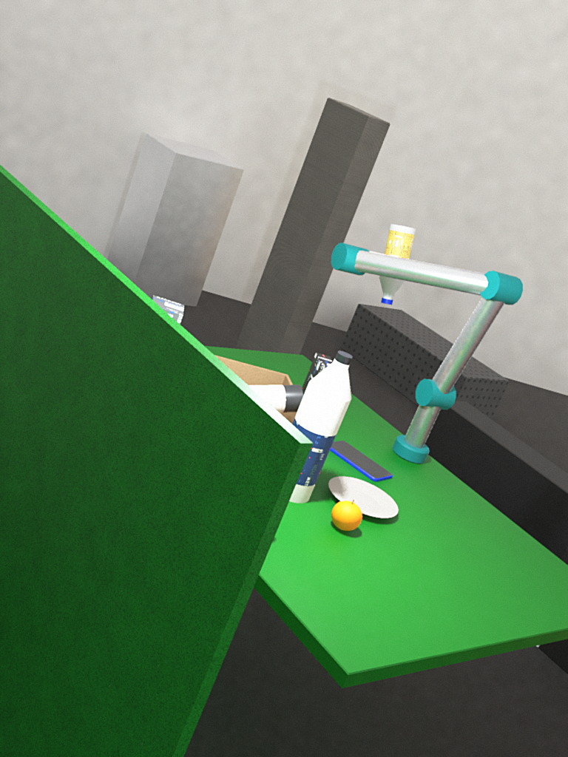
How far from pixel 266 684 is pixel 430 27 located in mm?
3786

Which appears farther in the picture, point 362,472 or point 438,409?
point 438,409

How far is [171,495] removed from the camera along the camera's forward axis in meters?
1.32

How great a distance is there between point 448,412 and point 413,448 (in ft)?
5.87

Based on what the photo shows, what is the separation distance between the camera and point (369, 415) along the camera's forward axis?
2549mm

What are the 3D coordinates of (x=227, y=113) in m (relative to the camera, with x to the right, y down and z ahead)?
(-0.294, -1.377, 5.054)

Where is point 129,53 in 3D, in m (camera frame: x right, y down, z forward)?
(-0.767, -1.616, 4.841)

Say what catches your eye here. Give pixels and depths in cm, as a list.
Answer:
- plate (364, 496): 206.4 cm
- phone (359, 461): 221.7 cm

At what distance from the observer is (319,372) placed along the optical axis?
88.77 inches

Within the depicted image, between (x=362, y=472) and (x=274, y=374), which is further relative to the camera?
(x=274, y=374)

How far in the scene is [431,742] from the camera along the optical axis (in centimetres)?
247.3

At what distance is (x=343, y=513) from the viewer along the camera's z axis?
1867mm

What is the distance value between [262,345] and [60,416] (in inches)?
96.59

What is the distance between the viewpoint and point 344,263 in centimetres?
229.5

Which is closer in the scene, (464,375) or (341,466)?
(341,466)

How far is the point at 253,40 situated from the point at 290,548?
3769 millimetres

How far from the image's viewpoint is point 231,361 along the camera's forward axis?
2.32m

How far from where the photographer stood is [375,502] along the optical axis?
6.748 feet
